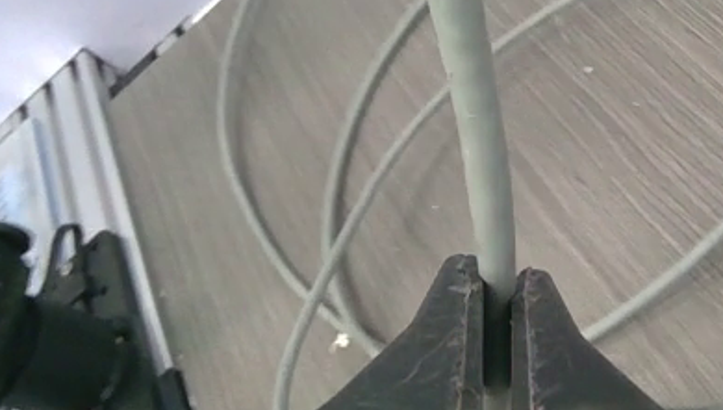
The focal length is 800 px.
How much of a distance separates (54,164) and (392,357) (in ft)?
2.032

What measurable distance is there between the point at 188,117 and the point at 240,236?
0.411 ft

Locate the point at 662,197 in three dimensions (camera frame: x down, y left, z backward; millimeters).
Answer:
(-3, -136, -346)

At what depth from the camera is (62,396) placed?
47.6 cm

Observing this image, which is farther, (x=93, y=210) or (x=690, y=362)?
(x=93, y=210)

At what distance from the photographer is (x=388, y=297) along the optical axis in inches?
16.56

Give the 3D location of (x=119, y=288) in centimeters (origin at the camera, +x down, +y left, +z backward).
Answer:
(5.2, 14.7, -54.2)

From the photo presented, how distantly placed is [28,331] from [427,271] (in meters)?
0.213

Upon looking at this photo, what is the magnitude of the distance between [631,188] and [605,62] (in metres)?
0.076

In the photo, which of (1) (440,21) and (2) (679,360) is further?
(2) (679,360)

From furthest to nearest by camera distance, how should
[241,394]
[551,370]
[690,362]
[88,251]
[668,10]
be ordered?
[88,251]
[241,394]
[668,10]
[690,362]
[551,370]

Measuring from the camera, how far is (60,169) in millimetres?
664

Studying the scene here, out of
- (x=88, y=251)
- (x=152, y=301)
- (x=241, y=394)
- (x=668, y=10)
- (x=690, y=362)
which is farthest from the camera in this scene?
(x=88, y=251)

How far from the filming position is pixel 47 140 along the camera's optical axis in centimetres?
69.4

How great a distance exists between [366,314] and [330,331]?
2.3 cm

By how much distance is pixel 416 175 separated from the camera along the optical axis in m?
0.443

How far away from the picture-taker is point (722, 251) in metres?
0.320

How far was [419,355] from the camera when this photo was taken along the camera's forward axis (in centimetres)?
9.8

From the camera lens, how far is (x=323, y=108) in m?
0.514

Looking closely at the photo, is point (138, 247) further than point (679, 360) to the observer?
Yes

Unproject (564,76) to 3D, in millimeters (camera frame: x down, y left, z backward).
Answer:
(-67, -107, -408)

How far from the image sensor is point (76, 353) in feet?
1.576

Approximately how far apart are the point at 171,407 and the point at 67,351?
0.063 metres
